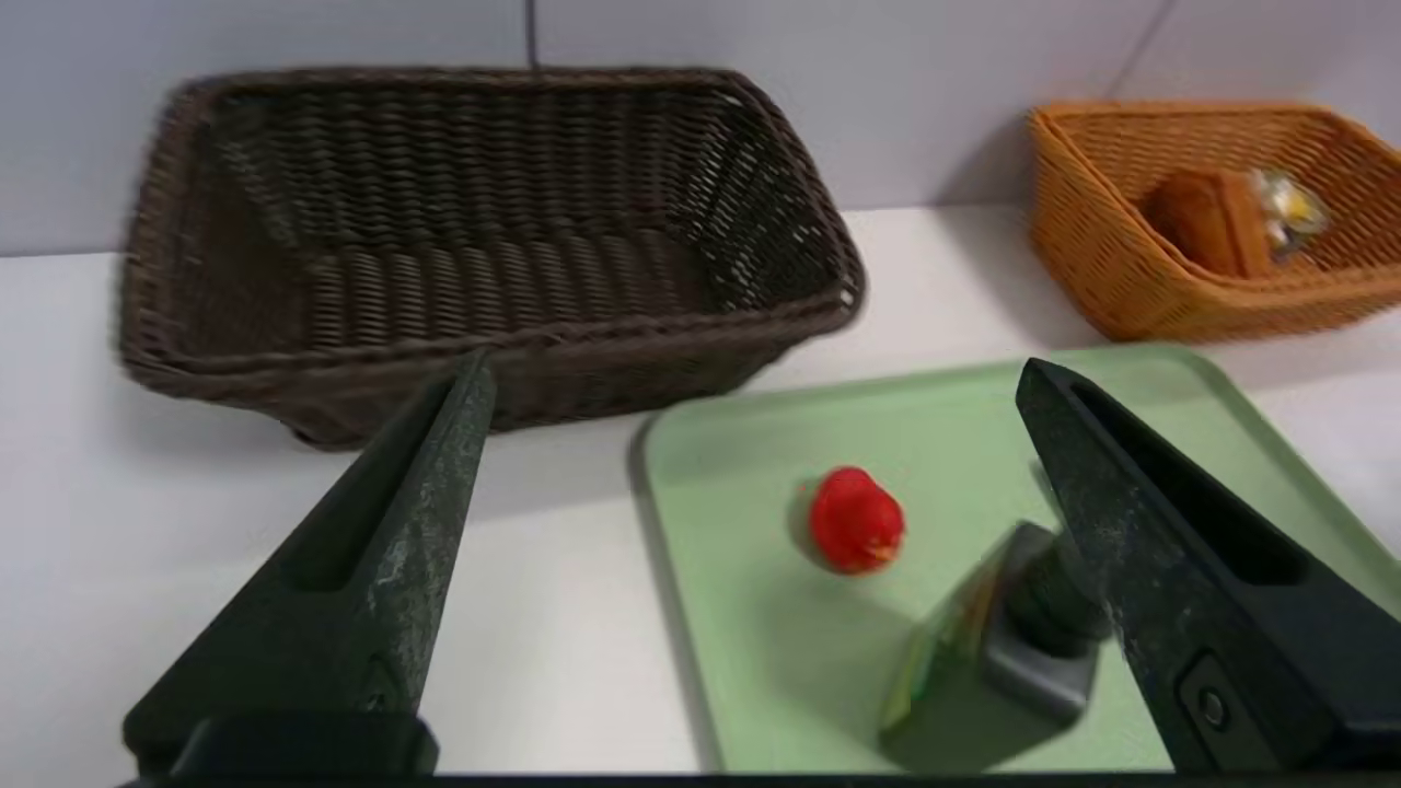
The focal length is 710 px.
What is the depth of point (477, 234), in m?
0.42
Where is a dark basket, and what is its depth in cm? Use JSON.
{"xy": [401, 217], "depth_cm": 40.1}
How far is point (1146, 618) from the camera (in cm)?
8.8
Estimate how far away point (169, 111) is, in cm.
31.4
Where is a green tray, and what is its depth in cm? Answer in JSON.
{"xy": [800, 630], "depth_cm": 31.5}
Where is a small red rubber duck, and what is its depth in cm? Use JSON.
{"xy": [854, 518], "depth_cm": 32.3}
